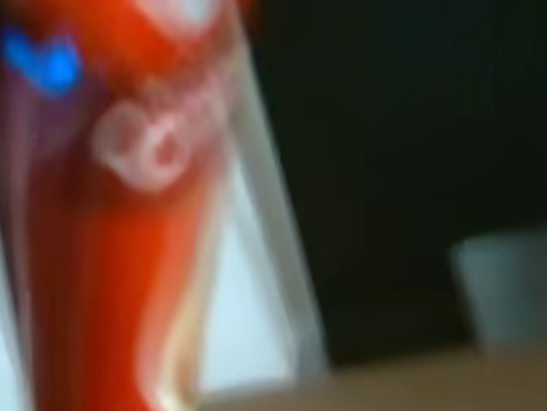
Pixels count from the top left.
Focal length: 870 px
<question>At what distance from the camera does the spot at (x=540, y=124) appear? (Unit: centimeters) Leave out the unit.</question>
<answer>59.5</answer>
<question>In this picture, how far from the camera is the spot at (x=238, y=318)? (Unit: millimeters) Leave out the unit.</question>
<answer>664</answer>
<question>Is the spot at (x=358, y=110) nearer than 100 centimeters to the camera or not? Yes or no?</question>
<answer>Yes</answer>
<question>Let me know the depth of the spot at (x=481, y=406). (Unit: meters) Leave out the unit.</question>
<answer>0.753</answer>
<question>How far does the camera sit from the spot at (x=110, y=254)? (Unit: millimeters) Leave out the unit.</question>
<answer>62</answer>
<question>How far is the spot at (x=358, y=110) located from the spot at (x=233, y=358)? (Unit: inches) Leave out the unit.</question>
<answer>11.0</answer>
